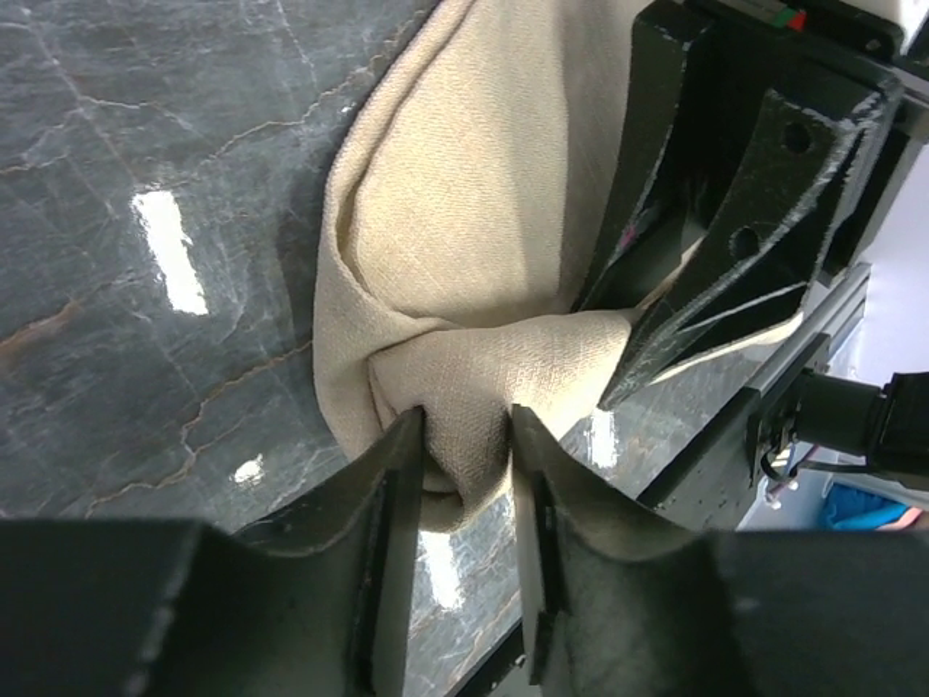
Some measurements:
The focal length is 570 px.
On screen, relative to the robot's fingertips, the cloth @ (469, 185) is higher.
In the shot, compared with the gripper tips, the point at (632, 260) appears higher.
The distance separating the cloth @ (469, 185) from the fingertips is 0.073m.
